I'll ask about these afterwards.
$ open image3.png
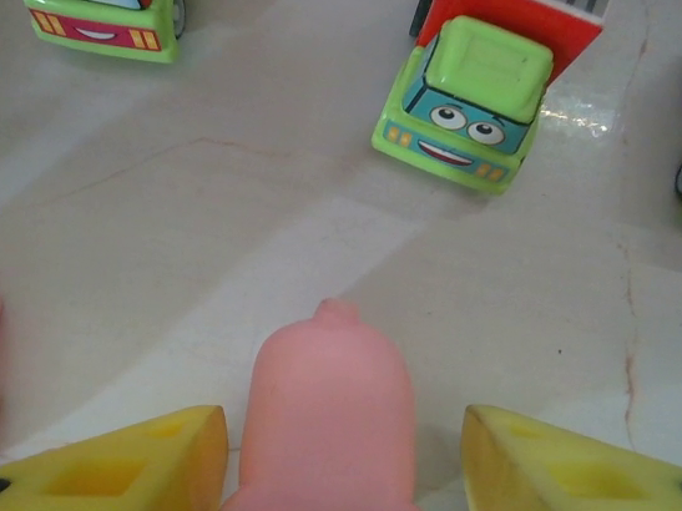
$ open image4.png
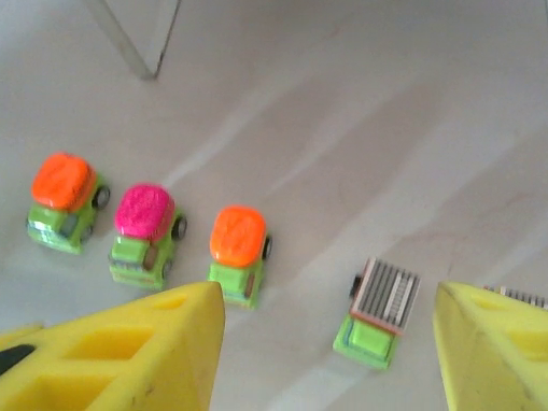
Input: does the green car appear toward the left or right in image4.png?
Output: left
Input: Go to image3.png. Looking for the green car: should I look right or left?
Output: right
